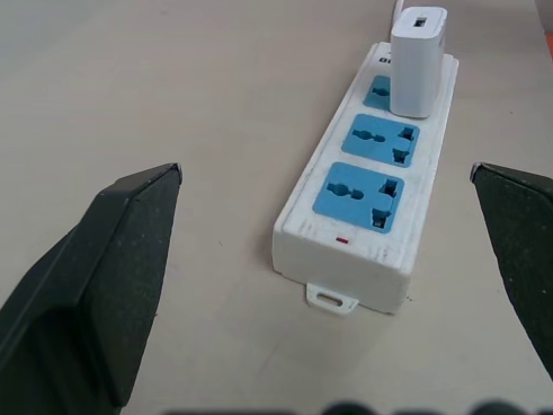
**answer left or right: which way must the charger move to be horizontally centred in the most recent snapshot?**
left

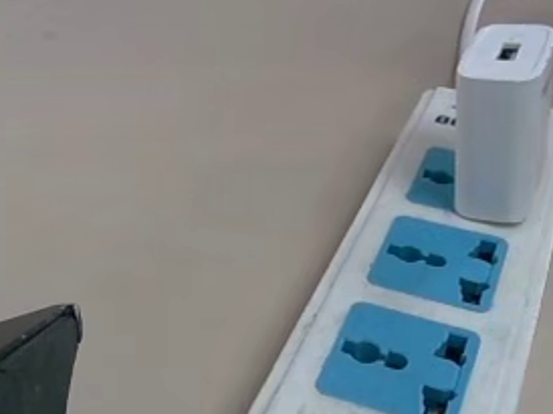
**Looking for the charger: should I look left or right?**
right

